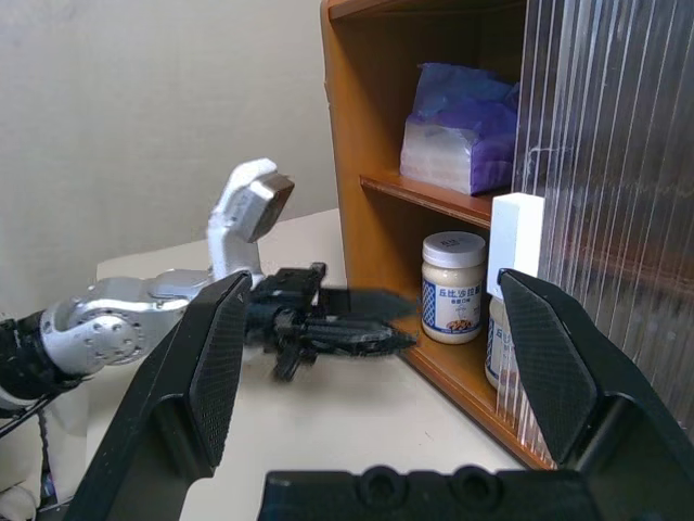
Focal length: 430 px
- estimated depth of the surface at (x=676, y=126) (centimetres): 16
- estimated depth of the surface at (x=296, y=320) (centimetres): 26
- estimated depth of the surface at (x=575, y=351) (centimetres): 8
- estimated depth of the surface at (x=395, y=252) (centimetres): 44
- estimated depth of the surface at (x=185, y=391) (centimetres): 7
